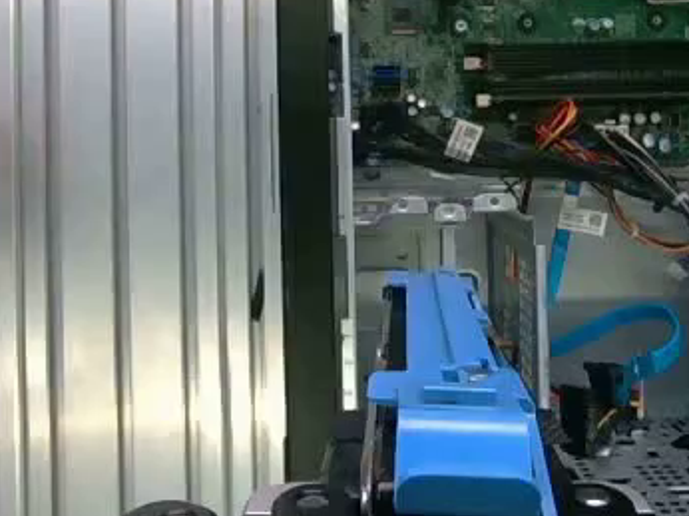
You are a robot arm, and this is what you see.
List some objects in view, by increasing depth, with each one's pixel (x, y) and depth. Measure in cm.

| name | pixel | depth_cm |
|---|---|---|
| blue flat cable | [652, 363] | 27.6 |
| blue flat cable | [562, 238] | 41.4 |

